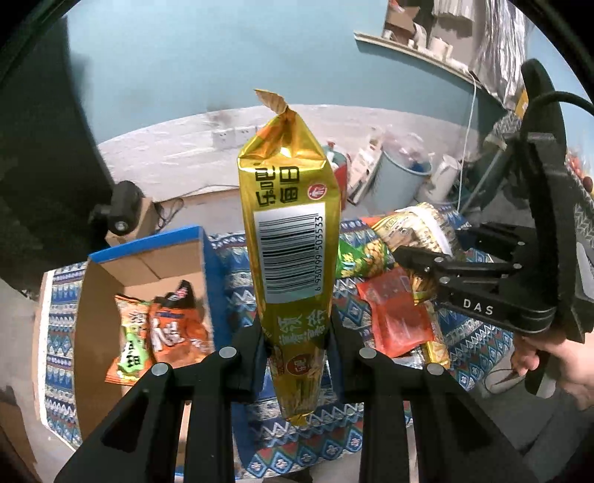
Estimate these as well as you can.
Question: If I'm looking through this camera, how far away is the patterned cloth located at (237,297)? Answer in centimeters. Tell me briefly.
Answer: Roughly 33.9cm from the viewpoint.

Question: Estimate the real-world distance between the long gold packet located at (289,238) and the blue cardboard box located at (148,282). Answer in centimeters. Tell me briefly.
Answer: Close to 39.3cm.

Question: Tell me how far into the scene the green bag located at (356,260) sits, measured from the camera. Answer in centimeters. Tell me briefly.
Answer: It's about 36.7cm away.

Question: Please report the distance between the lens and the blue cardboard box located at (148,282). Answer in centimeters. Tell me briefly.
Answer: Somewhere near 35.4cm.

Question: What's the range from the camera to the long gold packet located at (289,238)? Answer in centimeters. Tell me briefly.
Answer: I'd estimate 7.3cm.

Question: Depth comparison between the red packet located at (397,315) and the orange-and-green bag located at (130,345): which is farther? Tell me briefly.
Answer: The red packet sits farther back.

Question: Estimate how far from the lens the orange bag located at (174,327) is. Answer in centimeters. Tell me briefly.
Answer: Estimated at 25.4cm.

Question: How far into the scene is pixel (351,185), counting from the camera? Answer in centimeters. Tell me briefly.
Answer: Its depth is about 94.8cm.

